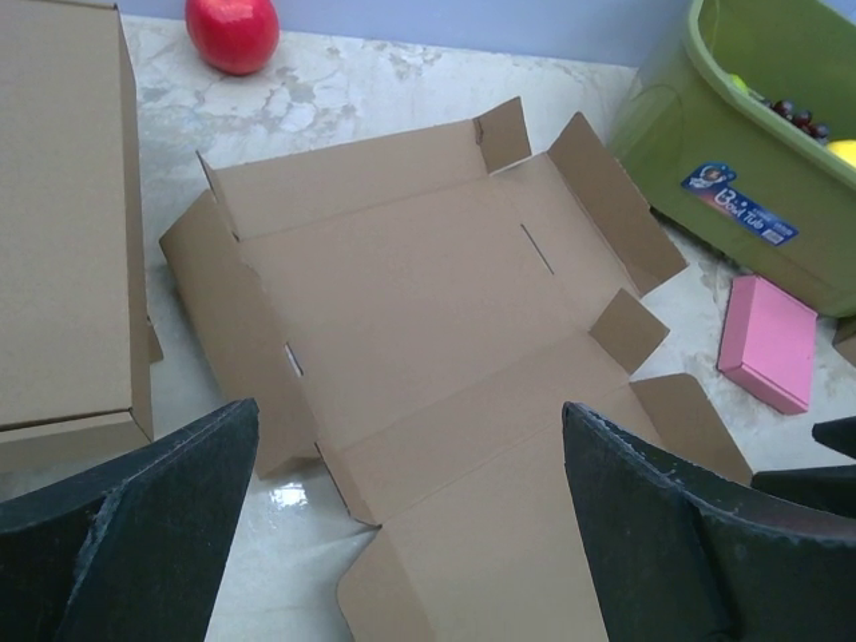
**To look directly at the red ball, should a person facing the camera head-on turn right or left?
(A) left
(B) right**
(B) right

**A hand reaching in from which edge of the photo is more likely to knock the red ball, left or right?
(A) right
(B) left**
(B) left

